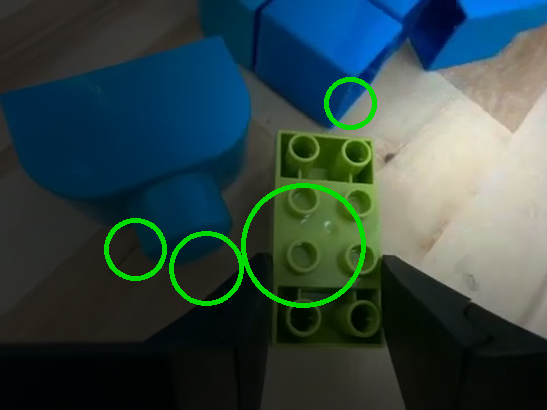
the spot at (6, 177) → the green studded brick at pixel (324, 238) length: 108 mm.
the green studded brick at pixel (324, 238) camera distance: 103 mm.
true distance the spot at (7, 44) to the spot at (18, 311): 98 mm.
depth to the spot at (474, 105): 155 mm.
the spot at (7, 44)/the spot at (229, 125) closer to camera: The spot at (229, 125).
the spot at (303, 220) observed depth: 104 mm.
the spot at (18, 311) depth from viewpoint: 115 mm.
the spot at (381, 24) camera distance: 121 mm.
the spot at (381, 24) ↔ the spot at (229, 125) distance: 63 mm.
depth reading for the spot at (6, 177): 127 mm.
